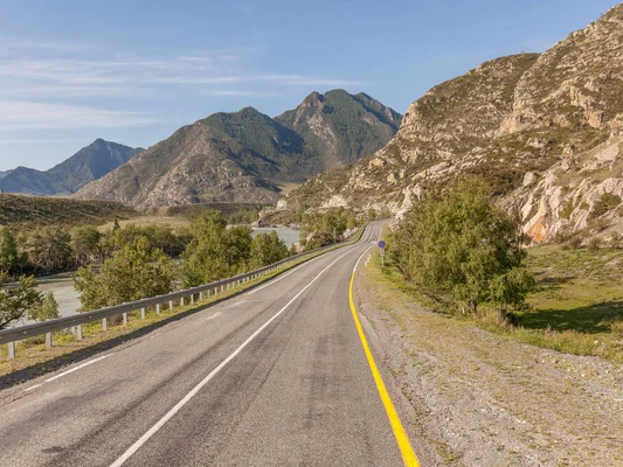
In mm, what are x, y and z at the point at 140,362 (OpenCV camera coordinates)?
(-4229, 3202, 9991)

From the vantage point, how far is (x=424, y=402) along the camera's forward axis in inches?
277

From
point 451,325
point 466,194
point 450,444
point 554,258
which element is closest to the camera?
point 450,444

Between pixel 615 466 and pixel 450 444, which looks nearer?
pixel 615 466

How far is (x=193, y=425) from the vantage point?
242 inches

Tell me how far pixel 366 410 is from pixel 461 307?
20.0 m

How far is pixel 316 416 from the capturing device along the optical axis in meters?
6.45

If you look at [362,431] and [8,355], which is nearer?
[362,431]

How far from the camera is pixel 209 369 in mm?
9171

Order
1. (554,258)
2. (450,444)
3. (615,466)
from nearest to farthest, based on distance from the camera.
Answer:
1. (615,466)
2. (450,444)
3. (554,258)

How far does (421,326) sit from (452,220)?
13.0 meters

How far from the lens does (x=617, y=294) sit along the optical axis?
89.6ft

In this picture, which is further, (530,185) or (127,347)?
(530,185)

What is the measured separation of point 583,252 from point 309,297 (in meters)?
31.0

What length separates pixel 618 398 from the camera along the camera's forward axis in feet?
21.7

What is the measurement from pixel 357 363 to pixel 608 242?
40.2 metres

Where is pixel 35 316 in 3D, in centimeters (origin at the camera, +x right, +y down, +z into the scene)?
(-3116, 946, 4527)

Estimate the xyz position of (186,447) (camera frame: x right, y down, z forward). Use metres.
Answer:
(-1.68, 2.88, 5.42)

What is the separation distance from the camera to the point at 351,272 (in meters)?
37.0

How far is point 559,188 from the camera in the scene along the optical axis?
5223cm

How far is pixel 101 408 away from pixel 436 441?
5.50 m

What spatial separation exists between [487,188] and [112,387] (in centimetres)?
2495

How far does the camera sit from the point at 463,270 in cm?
2282
